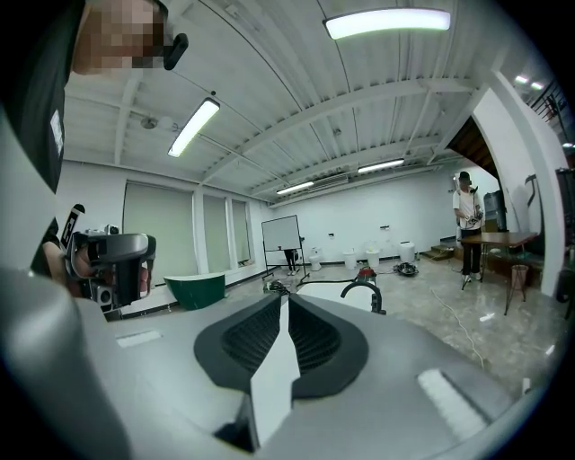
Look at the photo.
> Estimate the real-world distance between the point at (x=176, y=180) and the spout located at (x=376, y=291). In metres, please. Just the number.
3.99
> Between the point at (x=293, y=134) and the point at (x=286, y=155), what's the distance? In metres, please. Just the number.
0.70
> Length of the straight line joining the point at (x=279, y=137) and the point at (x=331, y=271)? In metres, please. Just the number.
3.73
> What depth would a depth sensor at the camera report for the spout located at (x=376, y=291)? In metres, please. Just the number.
0.56
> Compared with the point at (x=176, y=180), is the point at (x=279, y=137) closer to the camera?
yes
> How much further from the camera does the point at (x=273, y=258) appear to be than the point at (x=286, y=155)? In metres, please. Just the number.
2.39
